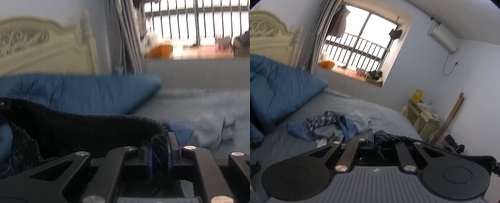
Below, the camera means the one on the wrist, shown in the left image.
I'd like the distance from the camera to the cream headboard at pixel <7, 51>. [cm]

147.4

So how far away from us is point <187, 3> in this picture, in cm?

294.6

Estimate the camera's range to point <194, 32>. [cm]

305.9

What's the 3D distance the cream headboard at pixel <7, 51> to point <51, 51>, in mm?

460

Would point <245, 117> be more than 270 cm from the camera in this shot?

nope

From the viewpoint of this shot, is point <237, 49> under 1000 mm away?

nope

